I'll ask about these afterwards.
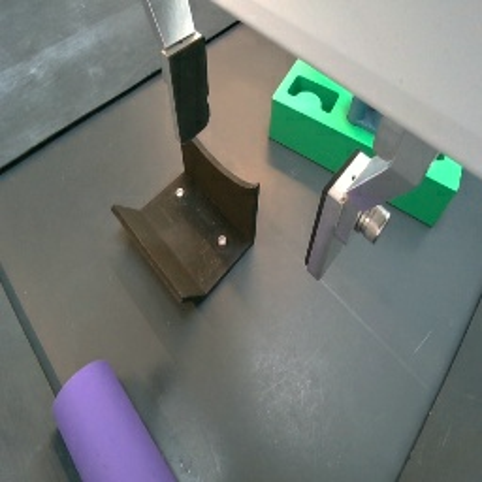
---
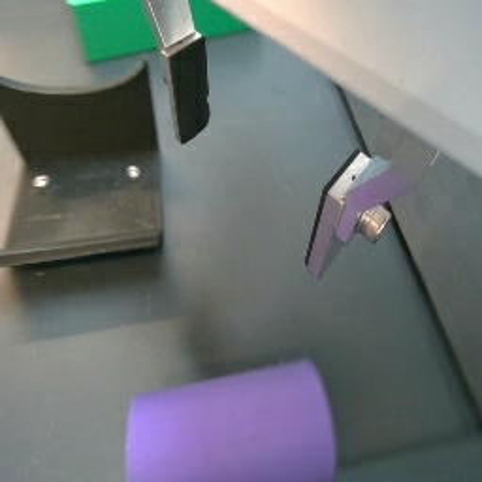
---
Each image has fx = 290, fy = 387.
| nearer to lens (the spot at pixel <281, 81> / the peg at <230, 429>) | the peg at <230, 429> |
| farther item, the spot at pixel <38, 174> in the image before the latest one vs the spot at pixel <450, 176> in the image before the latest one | the spot at pixel <38, 174> in the image before the latest one |
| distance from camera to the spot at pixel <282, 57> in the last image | 370 mm |
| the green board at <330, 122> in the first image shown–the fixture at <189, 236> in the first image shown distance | 202 mm |
